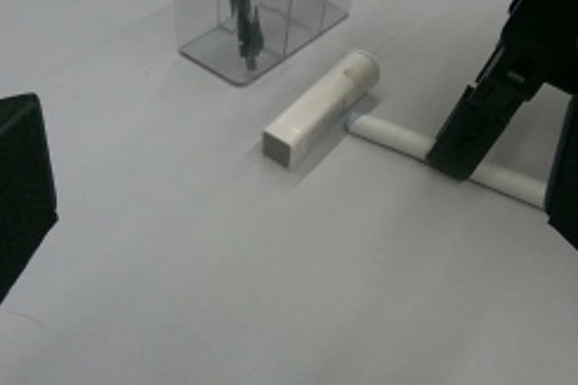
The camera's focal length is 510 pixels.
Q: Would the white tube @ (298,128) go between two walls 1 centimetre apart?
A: no
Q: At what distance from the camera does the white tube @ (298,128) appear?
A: I'd say 262 millimetres.
